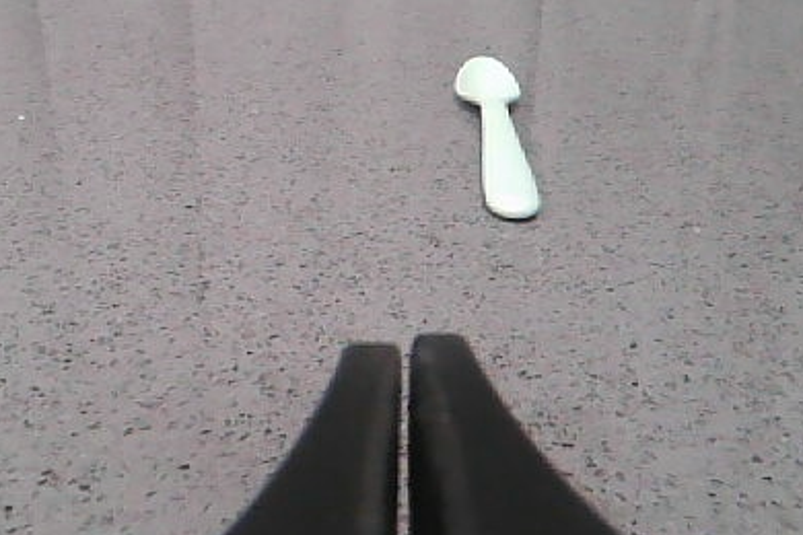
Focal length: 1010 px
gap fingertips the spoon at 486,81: 0.40 m
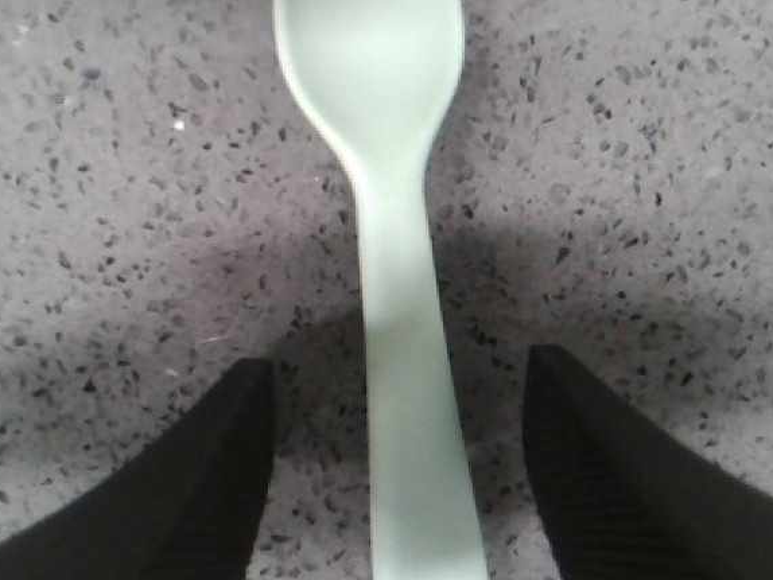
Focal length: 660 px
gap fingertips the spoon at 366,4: 0.07 m
